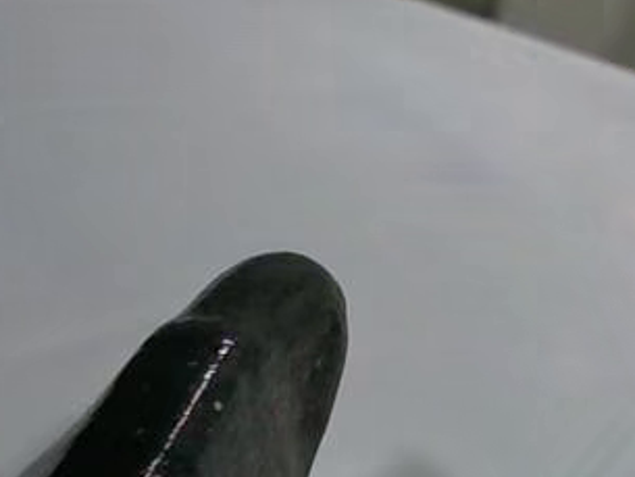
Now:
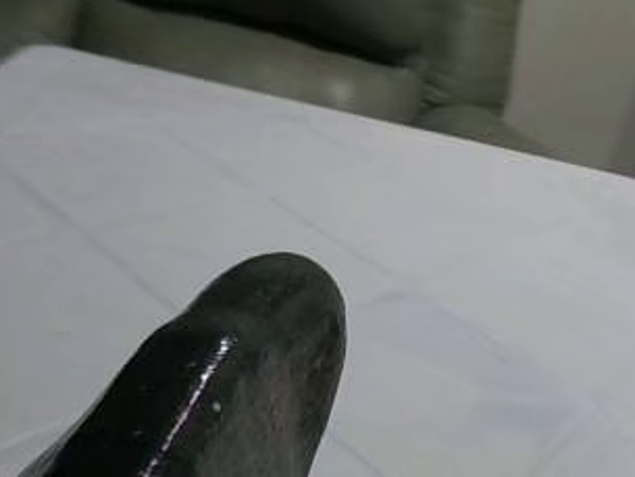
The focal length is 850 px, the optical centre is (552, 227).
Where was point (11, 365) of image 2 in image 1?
[30, 72]
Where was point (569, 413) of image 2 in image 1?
[513, 191]
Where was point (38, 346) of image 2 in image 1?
[53, 66]
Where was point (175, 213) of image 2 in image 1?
[174, 9]
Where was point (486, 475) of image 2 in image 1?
[432, 210]
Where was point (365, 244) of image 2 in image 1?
[345, 59]
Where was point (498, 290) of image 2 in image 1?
[463, 109]
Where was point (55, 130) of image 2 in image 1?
out of view
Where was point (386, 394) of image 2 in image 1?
[352, 150]
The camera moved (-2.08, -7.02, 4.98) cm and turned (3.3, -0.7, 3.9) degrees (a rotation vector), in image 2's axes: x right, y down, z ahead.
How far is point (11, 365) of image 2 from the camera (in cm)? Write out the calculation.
In image 1: (30, 72)
Lens distortion: too large to triangulate
Estimated depth: about 26.6 cm
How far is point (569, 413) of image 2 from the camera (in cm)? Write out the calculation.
In image 1: (513, 191)
Lens distortion: small
Without the rotation = (513, 191) rotated by (-3.3, 0.7, -3.9) degrees = (523, 242)
Shift in y = 242 - 413 = -171 px
Pixels from centre = 242 - 227 = 15 px
Depth = (focal length * move down - pixels from centre * move ahead) / shift = (850 * (-7.02) - 15 * 4.98) / (-171) = (-5967 - 74.7) / (-171) = -6041.7 / (-171) = 35.3 cm
